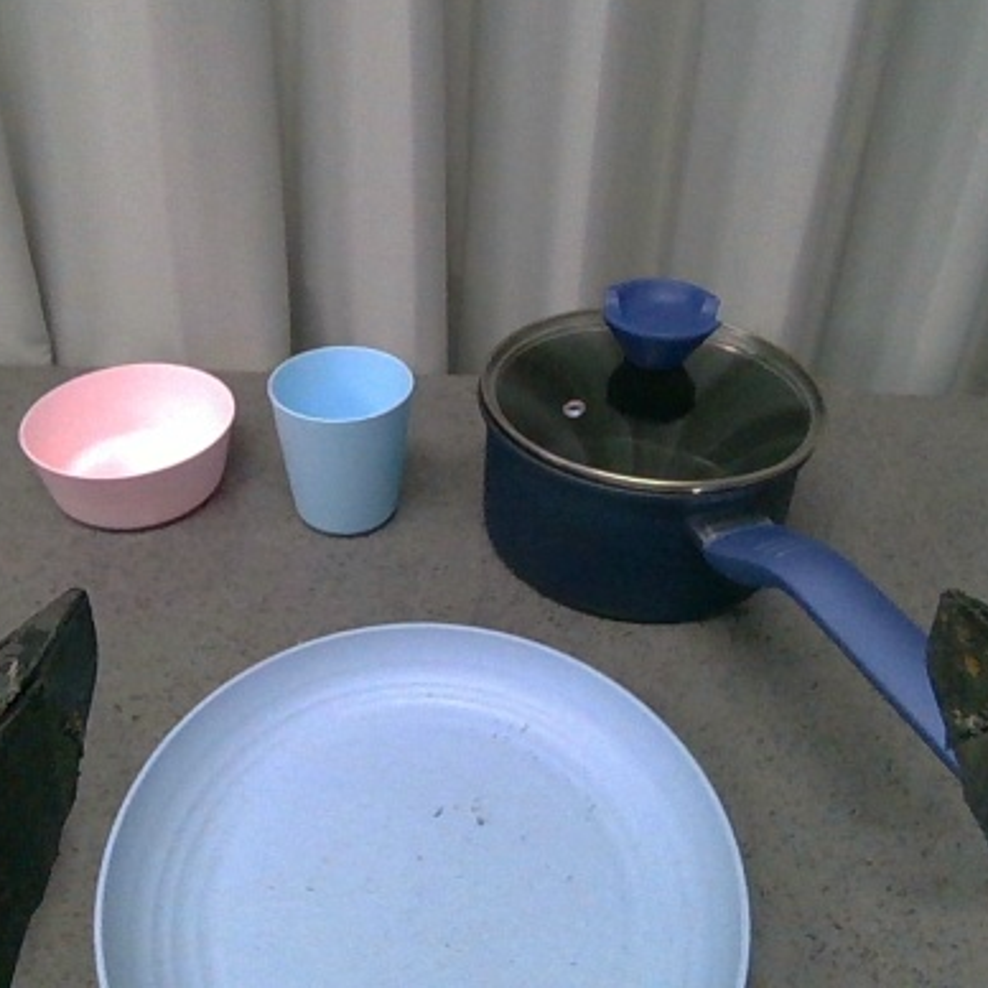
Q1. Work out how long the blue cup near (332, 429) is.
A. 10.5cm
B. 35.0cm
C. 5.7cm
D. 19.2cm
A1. A

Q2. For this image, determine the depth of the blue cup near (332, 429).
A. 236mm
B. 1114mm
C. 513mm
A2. C

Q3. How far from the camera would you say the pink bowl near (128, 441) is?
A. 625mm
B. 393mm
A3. A

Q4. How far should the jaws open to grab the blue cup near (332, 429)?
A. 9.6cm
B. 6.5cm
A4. B

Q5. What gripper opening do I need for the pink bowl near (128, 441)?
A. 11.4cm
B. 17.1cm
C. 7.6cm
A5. A

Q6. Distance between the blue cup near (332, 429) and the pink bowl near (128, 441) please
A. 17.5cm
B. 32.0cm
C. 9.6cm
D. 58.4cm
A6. A

